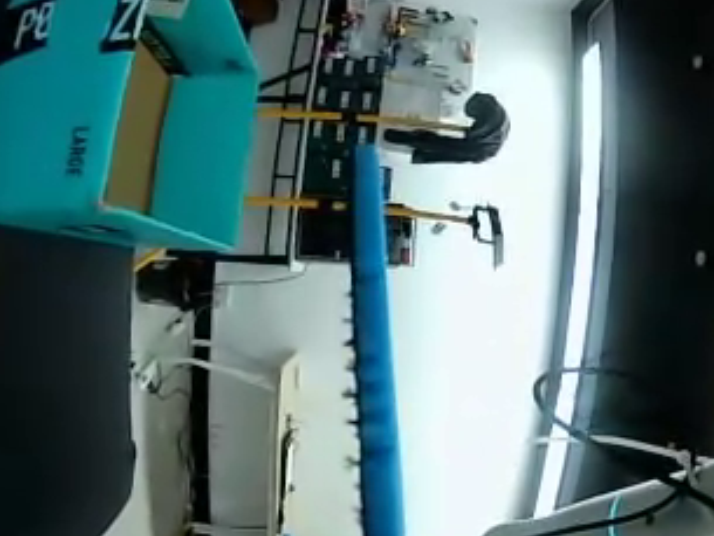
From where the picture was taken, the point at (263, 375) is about 3175 mm away.
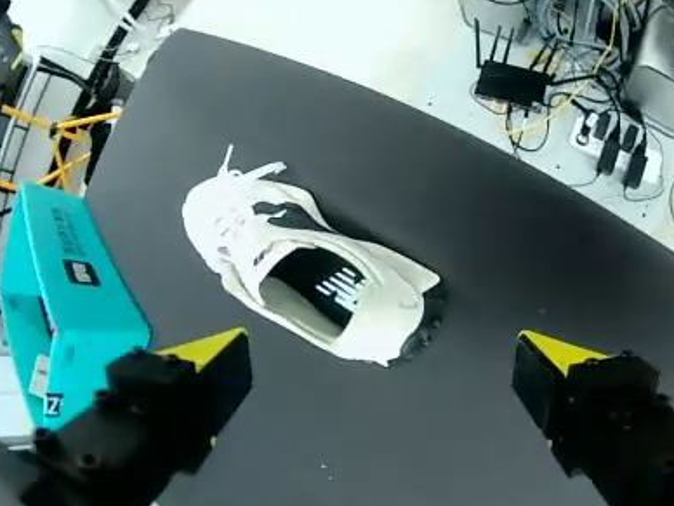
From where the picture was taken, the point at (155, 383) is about 69 mm away.
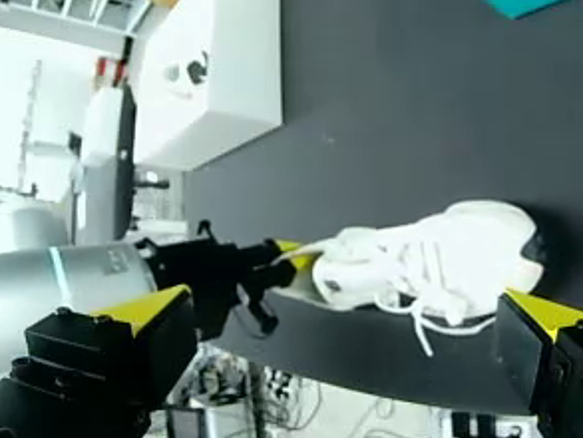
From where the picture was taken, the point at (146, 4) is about 4320 mm away.
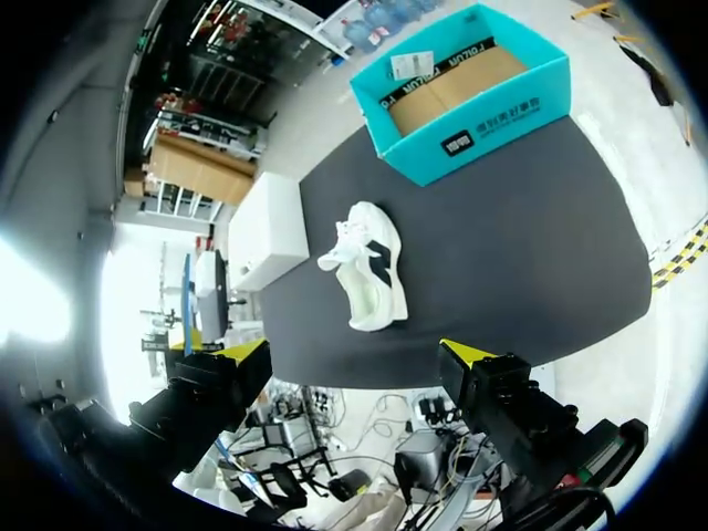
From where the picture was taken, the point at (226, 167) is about 3018 mm away.
